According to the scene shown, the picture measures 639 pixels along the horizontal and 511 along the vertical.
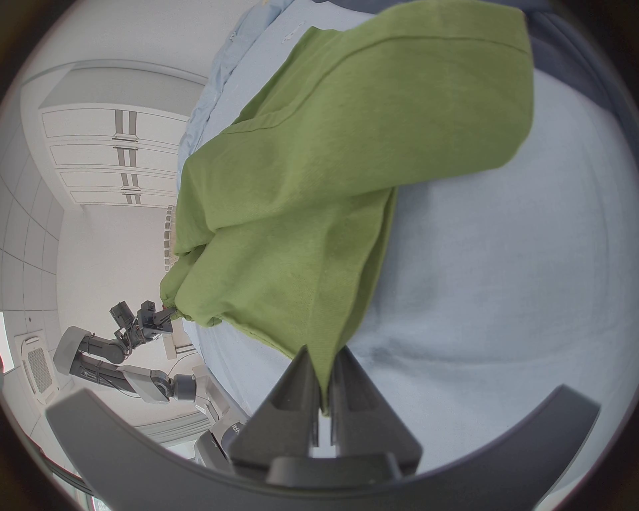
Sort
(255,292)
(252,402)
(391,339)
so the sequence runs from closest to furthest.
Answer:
(391,339)
(255,292)
(252,402)

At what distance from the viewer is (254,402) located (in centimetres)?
17.9

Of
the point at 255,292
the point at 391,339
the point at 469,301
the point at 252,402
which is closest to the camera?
the point at 469,301

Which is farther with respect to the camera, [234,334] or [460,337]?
[234,334]

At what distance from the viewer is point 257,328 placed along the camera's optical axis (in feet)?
0.459

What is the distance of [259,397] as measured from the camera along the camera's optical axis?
0.553ft

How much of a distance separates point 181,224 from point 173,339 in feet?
11.370

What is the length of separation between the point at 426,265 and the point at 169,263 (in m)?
0.645

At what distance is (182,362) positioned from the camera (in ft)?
7.512

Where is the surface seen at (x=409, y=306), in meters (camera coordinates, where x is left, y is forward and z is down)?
(-0.038, 0.066, 0.021)

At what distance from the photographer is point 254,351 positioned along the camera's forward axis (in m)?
0.166

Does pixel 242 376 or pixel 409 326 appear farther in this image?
pixel 242 376

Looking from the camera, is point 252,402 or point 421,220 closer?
point 421,220

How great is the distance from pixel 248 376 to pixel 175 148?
70.32 inches

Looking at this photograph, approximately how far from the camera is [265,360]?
15.1cm

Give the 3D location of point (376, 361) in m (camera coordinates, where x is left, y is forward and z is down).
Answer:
(-0.029, 0.076, 0.053)

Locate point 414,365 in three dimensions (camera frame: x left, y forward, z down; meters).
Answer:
(-0.042, 0.062, 0.048)

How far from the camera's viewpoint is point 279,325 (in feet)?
0.402

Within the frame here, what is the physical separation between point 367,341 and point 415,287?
0.121 ft

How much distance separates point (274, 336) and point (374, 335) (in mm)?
85

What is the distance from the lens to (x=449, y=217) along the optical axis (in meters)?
0.055

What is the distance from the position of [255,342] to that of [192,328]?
616 mm

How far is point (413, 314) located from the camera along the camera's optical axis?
6.5 cm
